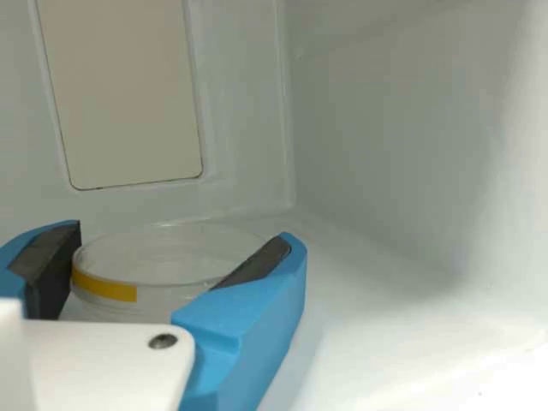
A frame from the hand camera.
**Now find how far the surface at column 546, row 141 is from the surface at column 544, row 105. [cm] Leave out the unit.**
1.1

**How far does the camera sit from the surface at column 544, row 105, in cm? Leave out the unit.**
12.2

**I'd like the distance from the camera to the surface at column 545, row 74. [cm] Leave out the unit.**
12.0

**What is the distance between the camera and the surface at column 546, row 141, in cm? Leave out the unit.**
12.3

